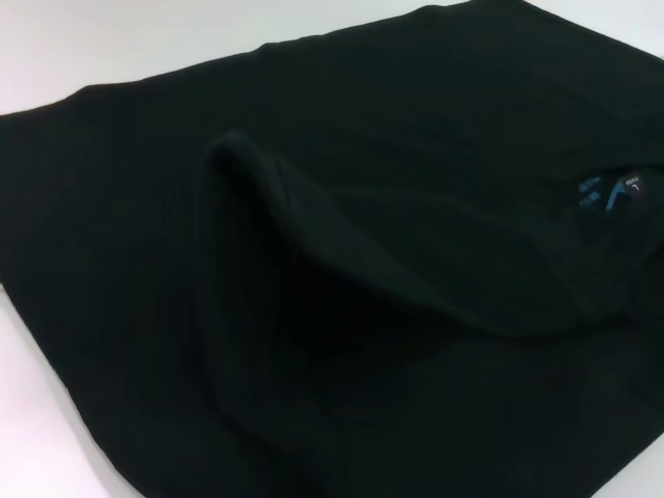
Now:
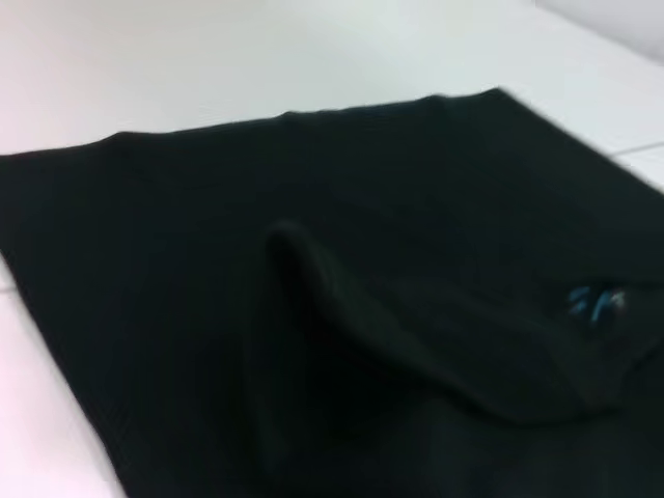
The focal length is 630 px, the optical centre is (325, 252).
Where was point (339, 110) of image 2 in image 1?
[322, 35]
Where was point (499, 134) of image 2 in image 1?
[502, 37]
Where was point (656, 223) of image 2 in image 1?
out of view
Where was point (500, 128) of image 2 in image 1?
[503, 30]
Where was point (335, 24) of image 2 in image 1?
out of view
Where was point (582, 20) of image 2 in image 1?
out of view
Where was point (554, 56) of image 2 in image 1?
out of view
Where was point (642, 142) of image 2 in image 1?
out of view
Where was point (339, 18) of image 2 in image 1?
out of view
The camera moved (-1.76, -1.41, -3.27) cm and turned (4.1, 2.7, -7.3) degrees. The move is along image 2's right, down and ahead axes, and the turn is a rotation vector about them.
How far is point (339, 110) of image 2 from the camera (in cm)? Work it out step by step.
In image 1: (322, 35)
Lens distortion: small
Corrected for the turn = (322, 35) rotated by (-4.1, -2.7, 7.3) degrees = (317, 84)
Parallax in y = 84 − 110 = -26 px
Pixels from centre = 84 − 252 = -168 px
Depth = (focal length × move down − pixels from centre × move ahead) / parallax = (630 × (-1.41) − (-168) × (-3.27)) / (-26) = (-888.3 − 549.36) / (-26) = -1437.66 / (-26) = 55.3 cm
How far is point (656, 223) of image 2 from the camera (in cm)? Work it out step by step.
In image 1: out of view, so can't triangulate
Depth ≈ 49.9 cm
